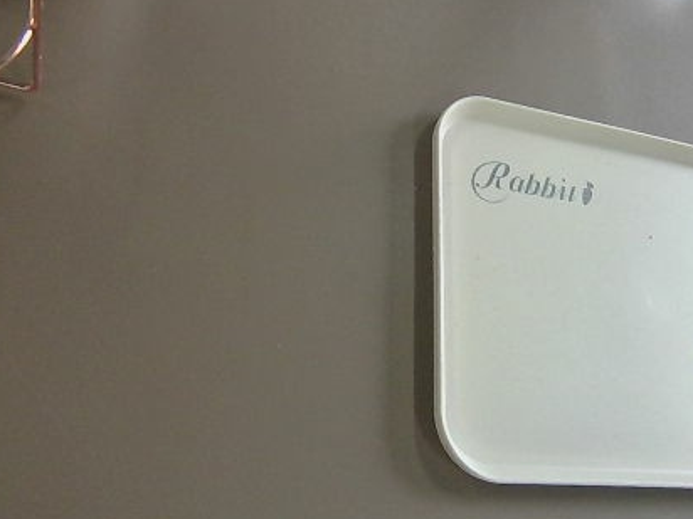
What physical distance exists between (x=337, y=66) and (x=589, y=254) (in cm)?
18.8

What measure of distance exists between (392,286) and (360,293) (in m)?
0.019

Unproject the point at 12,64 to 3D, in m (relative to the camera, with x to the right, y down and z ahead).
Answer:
(-0.160, -0.094, 0.379)

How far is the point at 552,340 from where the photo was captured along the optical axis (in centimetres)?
44.1

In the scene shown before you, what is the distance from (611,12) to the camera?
0.539 metres

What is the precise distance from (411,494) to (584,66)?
0.305 m

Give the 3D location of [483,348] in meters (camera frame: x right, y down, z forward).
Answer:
(0.074, 0.048, 0.423)

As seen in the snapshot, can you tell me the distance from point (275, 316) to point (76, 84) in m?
0.150

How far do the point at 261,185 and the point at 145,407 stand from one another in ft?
0.407

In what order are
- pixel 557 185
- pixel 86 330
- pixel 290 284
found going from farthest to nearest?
pixel 557 185
pixel 290 284
pixel 86 330

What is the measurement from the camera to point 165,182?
389 millimetres

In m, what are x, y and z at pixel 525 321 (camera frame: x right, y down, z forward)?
(0.101, 0.035, 0.438)

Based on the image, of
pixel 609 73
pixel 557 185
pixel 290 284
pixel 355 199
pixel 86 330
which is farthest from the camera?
pixel 609 73

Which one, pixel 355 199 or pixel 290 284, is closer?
pixel 290 284

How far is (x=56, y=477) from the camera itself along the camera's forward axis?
0.335 meters

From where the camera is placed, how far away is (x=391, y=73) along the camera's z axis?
45.6cm

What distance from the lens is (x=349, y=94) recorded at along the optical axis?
0.442m

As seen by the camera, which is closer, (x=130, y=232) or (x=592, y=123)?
(x=130, y=232)

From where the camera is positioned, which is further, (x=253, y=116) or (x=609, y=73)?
(x=609, y=73)

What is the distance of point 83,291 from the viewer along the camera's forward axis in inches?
14.19

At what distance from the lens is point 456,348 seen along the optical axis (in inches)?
16.40

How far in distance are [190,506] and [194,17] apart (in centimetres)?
24.9

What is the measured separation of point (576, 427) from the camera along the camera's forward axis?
42.9 centimetres
